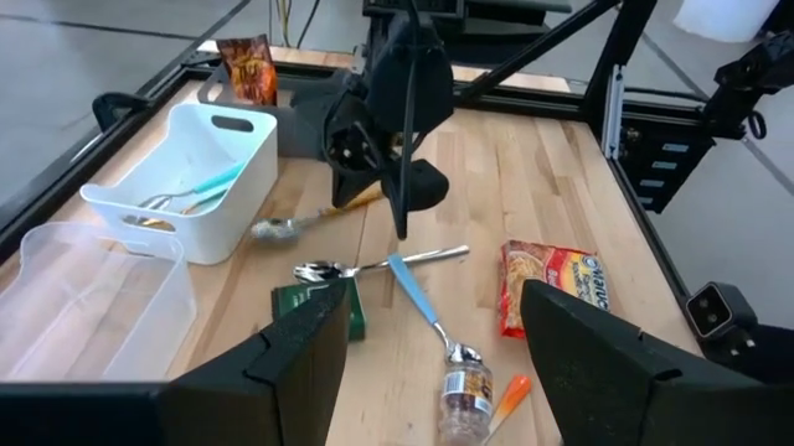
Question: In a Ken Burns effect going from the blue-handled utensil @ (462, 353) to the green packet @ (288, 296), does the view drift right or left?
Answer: left

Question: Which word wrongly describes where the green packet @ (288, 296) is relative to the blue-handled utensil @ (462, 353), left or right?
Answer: right

